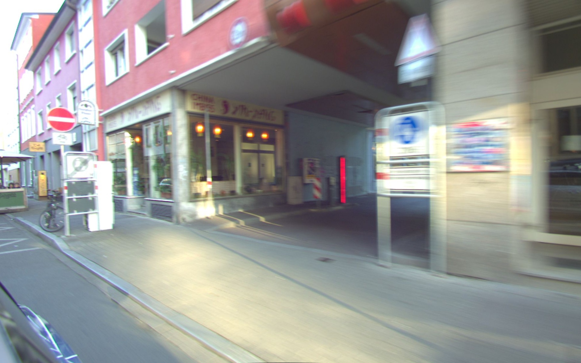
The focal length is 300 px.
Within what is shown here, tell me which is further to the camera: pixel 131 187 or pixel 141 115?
pixel 131 187

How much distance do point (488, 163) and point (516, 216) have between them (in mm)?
647

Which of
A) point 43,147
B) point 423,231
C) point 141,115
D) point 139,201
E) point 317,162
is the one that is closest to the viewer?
point 423,231

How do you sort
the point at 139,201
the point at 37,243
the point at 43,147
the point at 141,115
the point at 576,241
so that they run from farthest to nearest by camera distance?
1. the point at 43,147
2. the point at 139,201
3. the point at 141,115
4. the point at 37,243
5. the point at 576,241

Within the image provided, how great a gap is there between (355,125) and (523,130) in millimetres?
12980

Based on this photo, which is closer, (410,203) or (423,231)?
(423,231)

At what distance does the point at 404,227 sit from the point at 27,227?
11362mm

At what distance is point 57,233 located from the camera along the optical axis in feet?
25.7

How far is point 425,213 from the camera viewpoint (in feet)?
32.1

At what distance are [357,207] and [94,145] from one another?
470 inches

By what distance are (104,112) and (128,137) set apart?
2361 mm

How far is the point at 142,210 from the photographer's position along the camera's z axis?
11332mm

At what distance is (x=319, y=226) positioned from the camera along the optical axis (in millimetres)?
7891

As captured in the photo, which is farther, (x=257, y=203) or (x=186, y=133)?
(x=257, y=203)

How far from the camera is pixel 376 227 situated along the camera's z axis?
7482 mm

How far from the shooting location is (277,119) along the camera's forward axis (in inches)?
458

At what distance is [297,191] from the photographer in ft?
39.5

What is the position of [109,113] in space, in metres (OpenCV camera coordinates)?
(-7.01, -2.60, 12.03)

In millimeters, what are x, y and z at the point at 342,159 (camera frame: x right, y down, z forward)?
(2264, -831, 12216)

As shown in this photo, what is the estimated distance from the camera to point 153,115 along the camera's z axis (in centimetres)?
959

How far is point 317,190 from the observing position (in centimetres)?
1099

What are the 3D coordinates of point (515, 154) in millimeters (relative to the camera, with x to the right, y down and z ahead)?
(2546, -281, 3352)

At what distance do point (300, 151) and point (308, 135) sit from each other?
0.90 m
